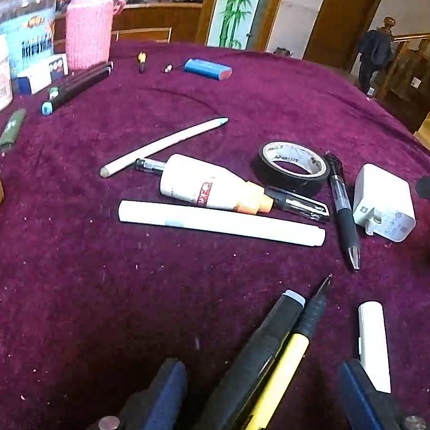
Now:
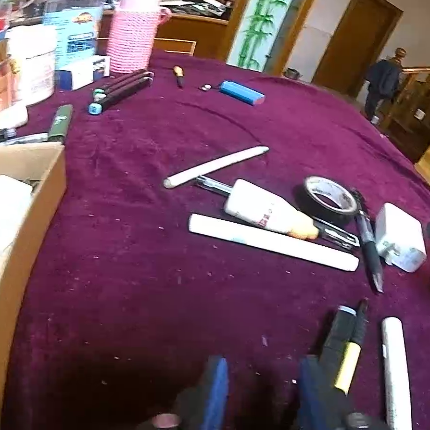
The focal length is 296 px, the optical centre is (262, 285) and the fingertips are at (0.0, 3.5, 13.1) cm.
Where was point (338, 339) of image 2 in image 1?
[269, 333]
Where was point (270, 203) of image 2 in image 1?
[209, 176]
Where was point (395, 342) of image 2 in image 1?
[373, 333]
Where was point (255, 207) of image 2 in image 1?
[191, 183]
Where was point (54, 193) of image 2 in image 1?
out of view
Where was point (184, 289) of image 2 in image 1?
[110, 287]
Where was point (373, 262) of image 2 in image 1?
[347, 233]
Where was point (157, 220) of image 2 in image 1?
[88, 213]
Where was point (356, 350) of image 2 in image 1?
[302, 344]
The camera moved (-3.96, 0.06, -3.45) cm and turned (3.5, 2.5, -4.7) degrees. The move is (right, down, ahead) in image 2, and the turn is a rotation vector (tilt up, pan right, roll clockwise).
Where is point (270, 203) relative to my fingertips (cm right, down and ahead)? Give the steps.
Same point in image 1: (209, 176)
Lens distortion: small
With the camera's turn undone = (209, 176) rotated by (-3.5, -2.5, 4.7) degrees = (205, 191)
Parallax in x = 205 − 270 = -65 px
Pixels from centre = 205 − 262 = -57 px
Depth = (focal length × move right − pixels from centre × move ahead) / parallax = (296 × (-3.96) − (-57) × (-3.45)) / (-65) = (-1172.16 − 196.65) / (-65) = -1368.81 / (-65) = 21.1 cm
Right of the camera ≈ 0.6 cm
Down from the camera ≈ -6.0 cm
From the fingertips = (right, down, depth) − fingertips = (0.6, -6.0, 21.1) − (0.0, 3.5, 13.1) = (0.6, -9.5, 8.0) cm
Between the fingers? no
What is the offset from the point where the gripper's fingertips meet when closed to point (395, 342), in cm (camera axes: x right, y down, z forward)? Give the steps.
Same point in image 1: (373, 333)
Lens distortion: too large to triangulate
Depth ≈ 18.2 cm
Right of the camera ≈ 8.9 cm
Down from the camera ≈ 3.8 cm
From the fingertips = (right, down, depth) − fingertips = (8.9, 3.8, 18.2) − (0.0, 3.5, 13.1) = (8.9, 0.3, 5.1) cm
Between the fingers? no
